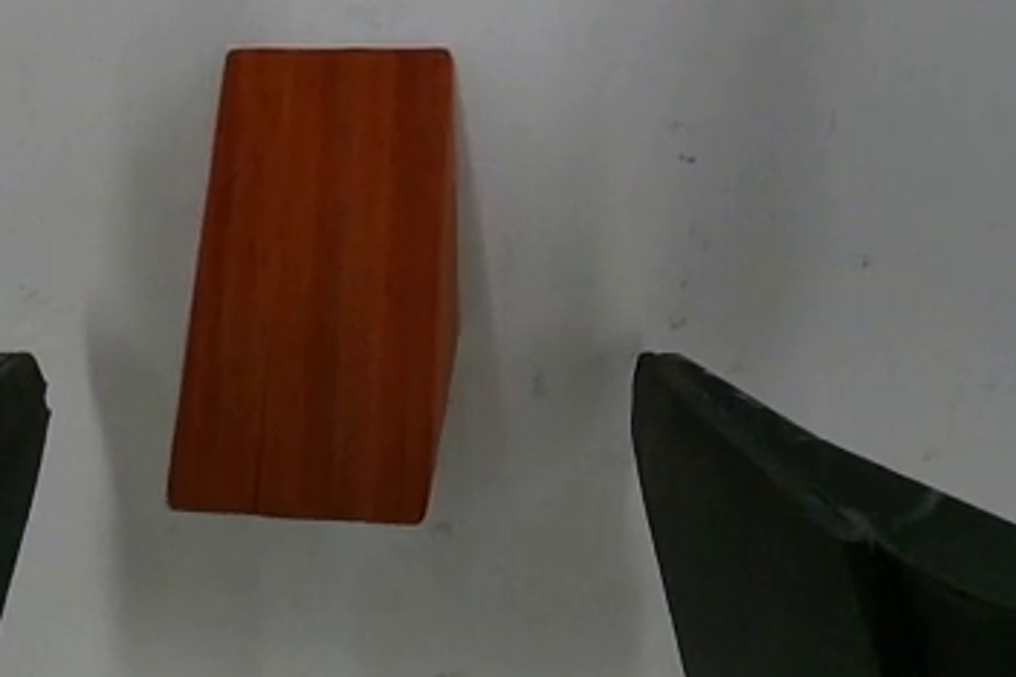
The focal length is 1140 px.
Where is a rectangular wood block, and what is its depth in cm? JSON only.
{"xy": [316, 279], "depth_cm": 13.2}
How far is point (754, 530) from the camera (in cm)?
10.4
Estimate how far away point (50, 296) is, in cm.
16.5
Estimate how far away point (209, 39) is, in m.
0.145
